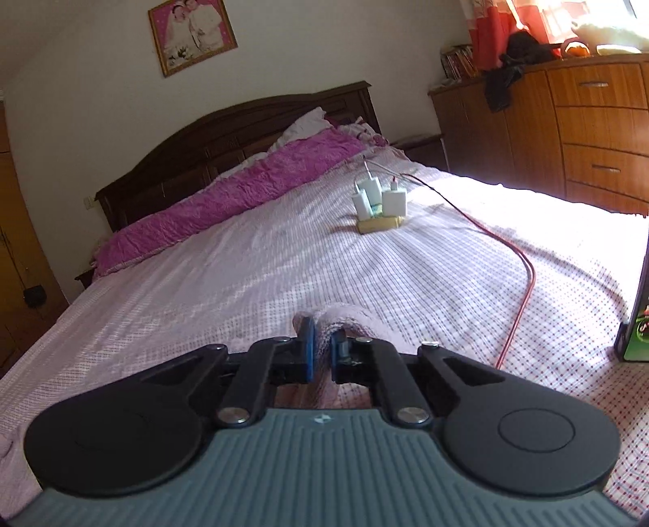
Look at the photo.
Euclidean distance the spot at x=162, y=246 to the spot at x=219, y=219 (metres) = 0.32
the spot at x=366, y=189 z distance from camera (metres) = 0.68
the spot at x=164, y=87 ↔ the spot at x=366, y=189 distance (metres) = 1.91
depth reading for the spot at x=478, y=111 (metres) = 1.51
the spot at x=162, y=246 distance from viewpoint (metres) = 1.35
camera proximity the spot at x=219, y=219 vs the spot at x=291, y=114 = spot at x=219, y=219
